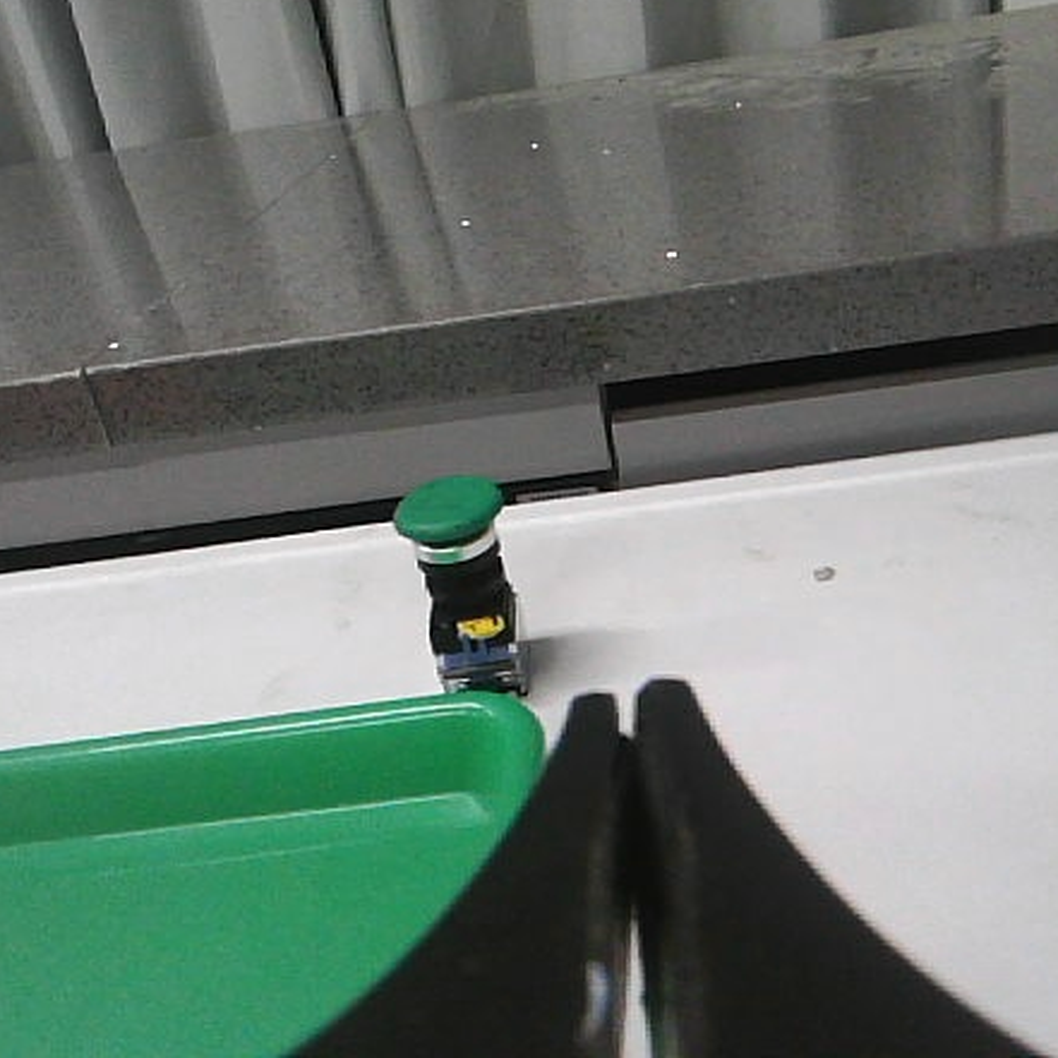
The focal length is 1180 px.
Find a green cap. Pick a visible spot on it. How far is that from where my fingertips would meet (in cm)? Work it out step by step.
Where the fingertips would meet: at (648, 778), depth ≈ 11.7 cm
Green cap: at (447, 512), depth ≈ 40.5 cm
Forward = object depth - fingertip depth = 40.5 - 11.7 = 28.8 cm
Right of the fingertips ≈ -6.2 cm
Down from the fingertips ≈ -1.2 cm
Straight-line distance = √(forward² + right² + down²) = √(28.8² + (-6.2)² + (-1.2)²) = 29.5 cm
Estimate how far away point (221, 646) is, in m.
0.500
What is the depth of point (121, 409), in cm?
53.8
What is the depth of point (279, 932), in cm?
35.3
